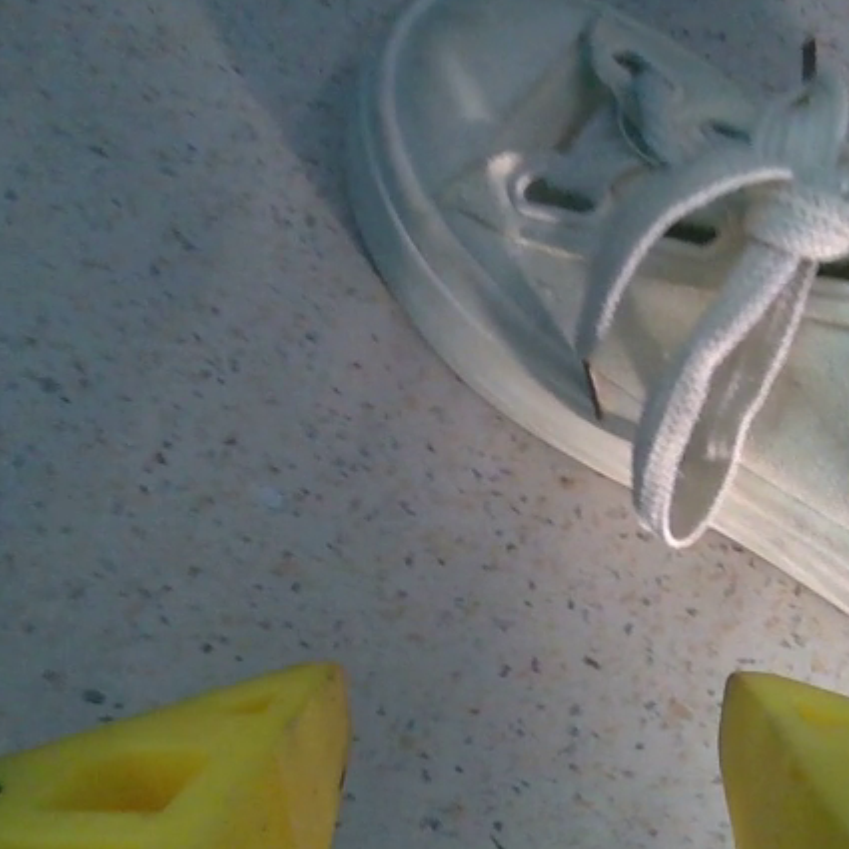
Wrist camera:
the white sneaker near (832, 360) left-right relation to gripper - Right
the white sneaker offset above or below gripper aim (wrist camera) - Up: 1.9 centimeters
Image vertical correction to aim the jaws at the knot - Up
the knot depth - 13.2 centimeters
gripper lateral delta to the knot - Right: 4.5 centimeters
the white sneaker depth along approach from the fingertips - 6.6 centimeters
